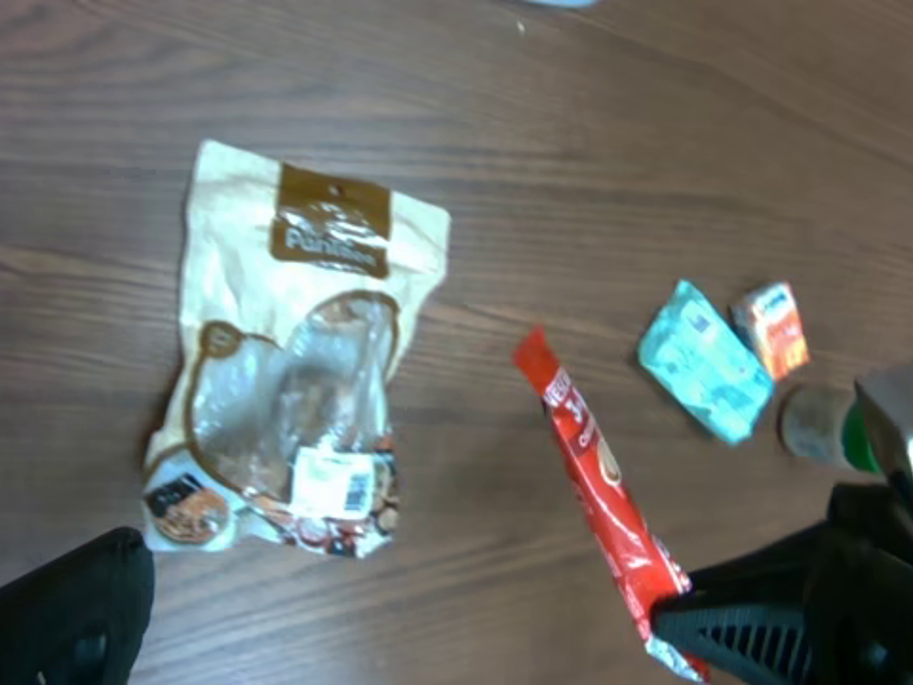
Is the fingertip distance to the teal packet @ <693, 354> shorter than 20 centimetres? Answer yes or no. No.
